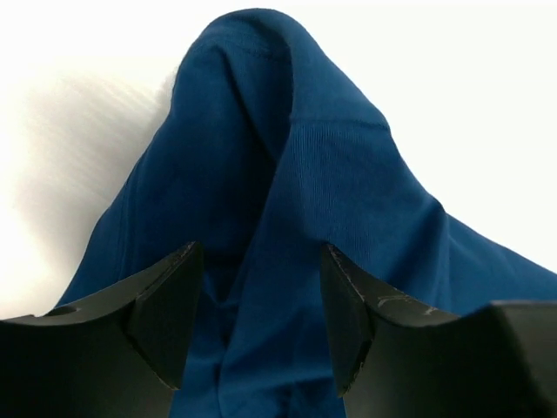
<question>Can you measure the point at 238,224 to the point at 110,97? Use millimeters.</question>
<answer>Approx. 79 millimeters</answer>
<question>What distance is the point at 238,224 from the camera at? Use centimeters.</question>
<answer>Approx. 15.7 centimeters</answer>
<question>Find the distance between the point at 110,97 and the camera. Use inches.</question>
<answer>Approx. 5.8 inches</answer>
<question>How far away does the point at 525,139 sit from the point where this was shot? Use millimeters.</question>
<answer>Approx. 189 millimeters</answer>
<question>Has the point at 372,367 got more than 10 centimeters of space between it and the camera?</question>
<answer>Nope</answer>
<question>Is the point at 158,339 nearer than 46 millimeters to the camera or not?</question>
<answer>Nope</answer>
